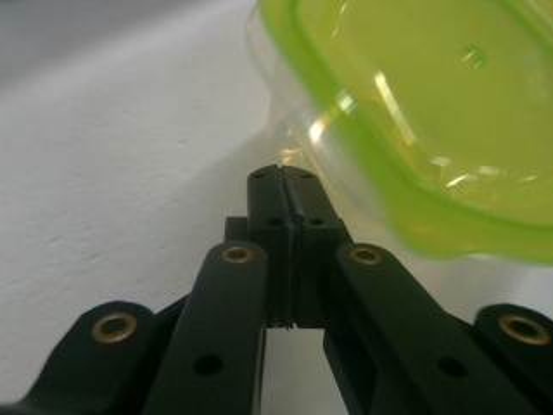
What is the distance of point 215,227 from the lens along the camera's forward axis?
12.1cm

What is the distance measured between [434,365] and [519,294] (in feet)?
0.342

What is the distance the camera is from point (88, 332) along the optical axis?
0.058 metres

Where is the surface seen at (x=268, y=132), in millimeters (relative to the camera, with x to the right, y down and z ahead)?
(-3, -27, 136)

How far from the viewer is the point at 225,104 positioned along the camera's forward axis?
5.58 inches

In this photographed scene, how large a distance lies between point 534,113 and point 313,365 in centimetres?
17.1

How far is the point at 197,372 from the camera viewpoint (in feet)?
0.171

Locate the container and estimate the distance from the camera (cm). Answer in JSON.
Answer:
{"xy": [448, 130], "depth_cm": 17.7}

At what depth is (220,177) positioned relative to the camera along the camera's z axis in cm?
12.9

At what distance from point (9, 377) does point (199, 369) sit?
7.2 centimetres

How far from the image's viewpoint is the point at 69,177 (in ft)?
0.378

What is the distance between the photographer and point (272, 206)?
0.311 ft

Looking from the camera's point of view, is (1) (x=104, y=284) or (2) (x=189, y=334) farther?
(1) (x=104, y=284)

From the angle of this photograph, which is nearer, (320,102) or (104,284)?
(104,284)

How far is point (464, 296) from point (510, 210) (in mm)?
60

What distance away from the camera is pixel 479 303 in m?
0.126

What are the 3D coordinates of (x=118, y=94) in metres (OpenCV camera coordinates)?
(-0.057, -0.041, 0.131)

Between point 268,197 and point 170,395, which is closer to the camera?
point 170,395
